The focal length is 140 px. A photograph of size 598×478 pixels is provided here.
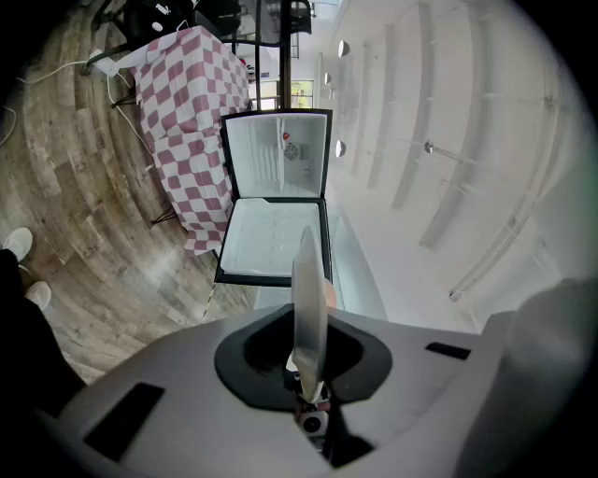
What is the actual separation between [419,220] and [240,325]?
12.047 ft

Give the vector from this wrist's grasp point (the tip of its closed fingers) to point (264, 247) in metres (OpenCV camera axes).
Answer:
(-0.146, -0.011, 0.451)

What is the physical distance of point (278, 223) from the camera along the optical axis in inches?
24.31

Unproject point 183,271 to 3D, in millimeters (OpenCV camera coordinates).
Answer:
(-1154, 340, 1164)

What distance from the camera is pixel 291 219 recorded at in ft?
2.057

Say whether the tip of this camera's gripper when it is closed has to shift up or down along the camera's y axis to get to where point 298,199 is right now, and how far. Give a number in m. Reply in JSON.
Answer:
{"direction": "up", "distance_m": 0.240}

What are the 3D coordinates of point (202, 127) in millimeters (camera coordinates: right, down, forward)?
(-368, -421, 393)

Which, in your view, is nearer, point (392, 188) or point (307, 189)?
point (307, 189)

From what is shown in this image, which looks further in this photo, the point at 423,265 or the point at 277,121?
the point at 423,265

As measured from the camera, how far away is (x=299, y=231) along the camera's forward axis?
1.972ft

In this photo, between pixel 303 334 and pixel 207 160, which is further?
pixel 207 160

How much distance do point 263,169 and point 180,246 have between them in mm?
1110

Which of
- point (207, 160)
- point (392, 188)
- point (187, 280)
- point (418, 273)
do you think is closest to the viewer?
point (207, 160)

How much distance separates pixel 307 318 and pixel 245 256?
0.498 meters

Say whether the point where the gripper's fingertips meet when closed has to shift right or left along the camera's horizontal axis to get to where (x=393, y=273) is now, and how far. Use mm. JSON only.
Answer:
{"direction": "right", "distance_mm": 1610}

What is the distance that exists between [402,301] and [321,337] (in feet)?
8.238

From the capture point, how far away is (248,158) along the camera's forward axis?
732 millimetres

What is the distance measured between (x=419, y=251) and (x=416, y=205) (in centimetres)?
104.3

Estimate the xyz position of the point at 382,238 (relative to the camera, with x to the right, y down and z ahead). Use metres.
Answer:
(1.734, 0.024, 2.678)

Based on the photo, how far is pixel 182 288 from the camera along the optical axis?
1129 mm

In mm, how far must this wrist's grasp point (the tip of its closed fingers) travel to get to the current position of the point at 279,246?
466

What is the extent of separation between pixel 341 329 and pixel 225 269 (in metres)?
0.509

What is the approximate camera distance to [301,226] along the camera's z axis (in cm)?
61.2

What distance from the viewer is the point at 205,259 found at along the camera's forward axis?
153.8 centimetres

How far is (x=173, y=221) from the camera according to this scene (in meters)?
1.021

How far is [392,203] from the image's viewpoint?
11.181 ft

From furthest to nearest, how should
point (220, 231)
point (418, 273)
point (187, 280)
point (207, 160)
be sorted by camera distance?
point (418, 273) → point (187, 280) → point (220, 231) → point (207, 160)
